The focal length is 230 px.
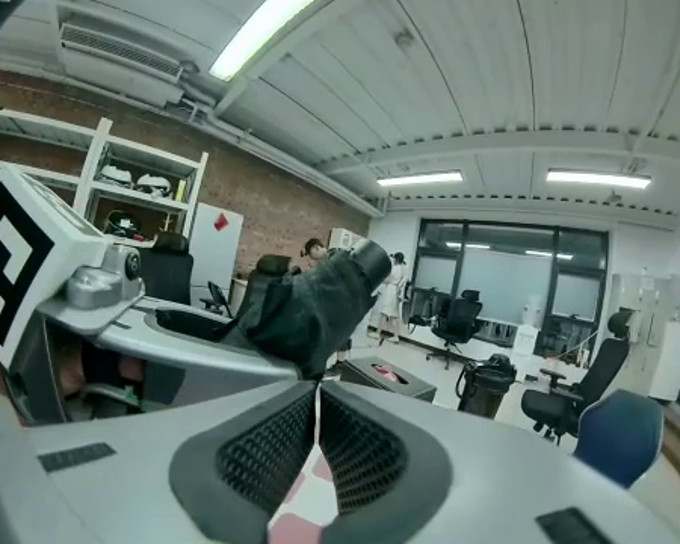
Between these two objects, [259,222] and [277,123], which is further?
[259,222]

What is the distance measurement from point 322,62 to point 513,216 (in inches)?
160.21

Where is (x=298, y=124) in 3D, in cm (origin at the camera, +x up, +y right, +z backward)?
(201.7, -53.9, -275.5)

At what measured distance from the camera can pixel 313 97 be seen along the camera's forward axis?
2183mm

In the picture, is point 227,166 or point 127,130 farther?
point 227,166

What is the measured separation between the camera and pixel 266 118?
2655 millimetres

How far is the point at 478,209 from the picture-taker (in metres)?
4.006

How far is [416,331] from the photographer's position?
4.427 m

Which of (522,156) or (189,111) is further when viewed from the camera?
(522,156)

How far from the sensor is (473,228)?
4274 millimetres

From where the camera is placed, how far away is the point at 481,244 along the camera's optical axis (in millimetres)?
4152

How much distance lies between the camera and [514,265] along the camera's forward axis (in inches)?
145.80

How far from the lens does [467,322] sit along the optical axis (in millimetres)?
3475

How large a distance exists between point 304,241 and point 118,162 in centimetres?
295.8

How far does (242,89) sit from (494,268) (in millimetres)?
4779

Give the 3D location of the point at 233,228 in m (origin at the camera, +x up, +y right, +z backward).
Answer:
(0.487, -1.193, -2.372)

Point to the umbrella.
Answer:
(319,301)

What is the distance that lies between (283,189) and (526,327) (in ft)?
14.484
